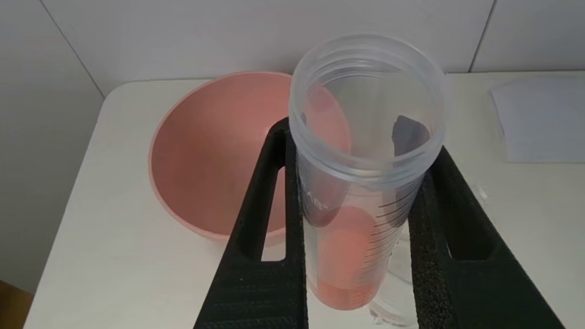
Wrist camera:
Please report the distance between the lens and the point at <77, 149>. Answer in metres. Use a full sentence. The camera is separated from the point at <77, 149> by 0.556 metres.
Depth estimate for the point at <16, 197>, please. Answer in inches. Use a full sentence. The estimated depth of the point at <16, 197> from the camera is 25.3 inches.
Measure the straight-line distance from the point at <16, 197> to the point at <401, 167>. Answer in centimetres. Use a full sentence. The distance from the point at <16, 197> to the point at <401, 167> is 69.9 centimetres.
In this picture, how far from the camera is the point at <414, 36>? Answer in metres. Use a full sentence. The distance from the camera to the point at <414, 36> is 0.405 metres.
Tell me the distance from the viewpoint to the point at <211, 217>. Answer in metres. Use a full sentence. The range from the camera to the point at <211, 217> is 0.353 metres.
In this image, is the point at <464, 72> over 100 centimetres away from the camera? no
